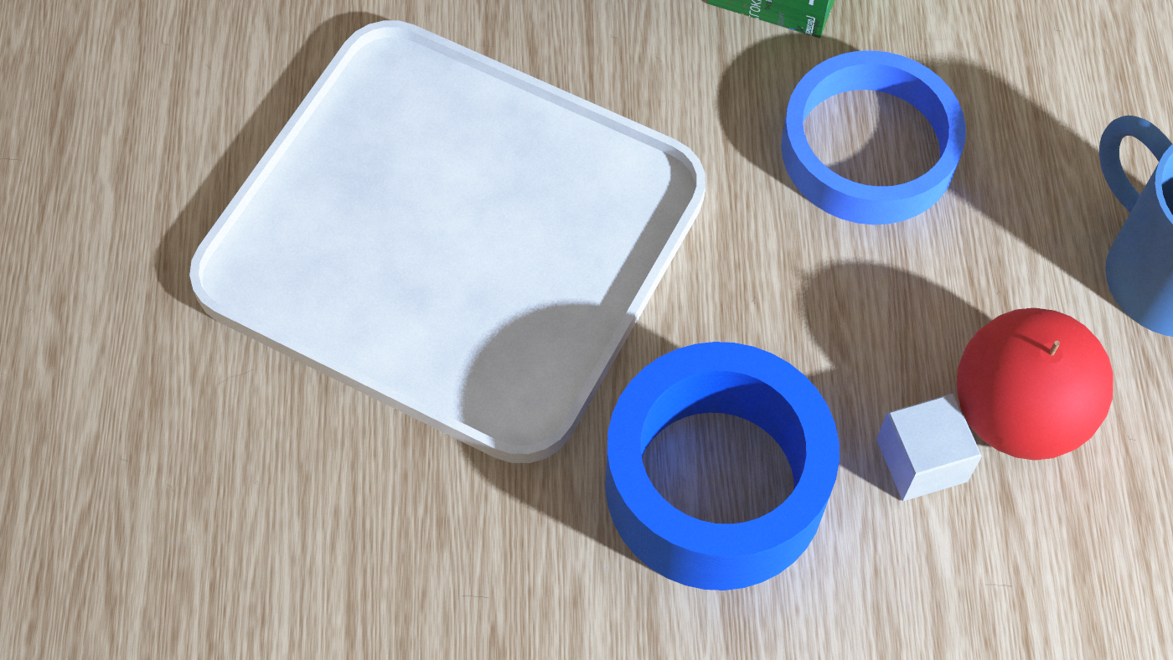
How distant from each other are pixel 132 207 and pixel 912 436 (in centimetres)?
41.5

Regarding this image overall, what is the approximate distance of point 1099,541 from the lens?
0.83 metres

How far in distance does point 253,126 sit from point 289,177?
4.0 centimetres

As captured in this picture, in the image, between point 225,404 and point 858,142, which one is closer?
point 225,404

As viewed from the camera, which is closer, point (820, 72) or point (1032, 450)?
point (1032, 450)

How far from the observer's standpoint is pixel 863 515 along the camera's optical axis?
0.83 metres

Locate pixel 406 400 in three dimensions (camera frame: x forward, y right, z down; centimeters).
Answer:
(84.4, -8.7, 3.4)

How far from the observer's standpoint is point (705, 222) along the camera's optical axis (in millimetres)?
904

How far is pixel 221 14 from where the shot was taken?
96.1 cm

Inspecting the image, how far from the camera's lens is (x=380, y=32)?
37.26 inches

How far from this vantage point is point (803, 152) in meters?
0.90

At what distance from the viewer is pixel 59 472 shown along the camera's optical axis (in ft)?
2.75

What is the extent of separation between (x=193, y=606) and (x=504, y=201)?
25.9cm

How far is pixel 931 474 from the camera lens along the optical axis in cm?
81.1

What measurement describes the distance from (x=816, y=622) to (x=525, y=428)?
0.17 m

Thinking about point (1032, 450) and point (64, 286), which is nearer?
point (1032, 450)

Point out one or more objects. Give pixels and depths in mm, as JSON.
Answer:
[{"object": "tray", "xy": [452, 239], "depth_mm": 895}, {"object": "mug", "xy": [1144, 229], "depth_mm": 835}]

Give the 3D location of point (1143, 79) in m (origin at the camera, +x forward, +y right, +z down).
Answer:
(0.947, 0.303, -0.137)
